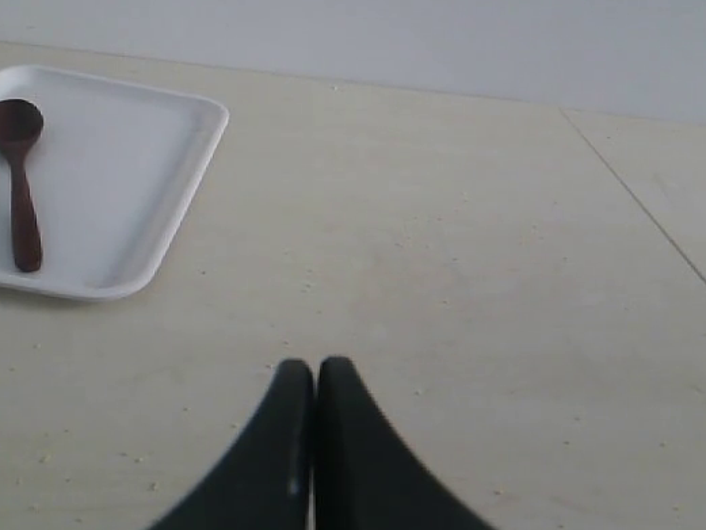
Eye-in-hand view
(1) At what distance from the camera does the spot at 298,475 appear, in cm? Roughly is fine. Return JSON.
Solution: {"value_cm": 8}
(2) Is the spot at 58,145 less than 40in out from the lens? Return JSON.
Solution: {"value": true}
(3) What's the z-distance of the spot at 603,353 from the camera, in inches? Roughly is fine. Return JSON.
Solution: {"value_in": 17}
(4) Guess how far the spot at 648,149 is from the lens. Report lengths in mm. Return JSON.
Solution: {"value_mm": 690}
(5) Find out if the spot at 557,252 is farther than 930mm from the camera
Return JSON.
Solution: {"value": false}
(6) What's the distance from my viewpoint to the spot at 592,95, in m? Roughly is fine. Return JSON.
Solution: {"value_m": 0.73}
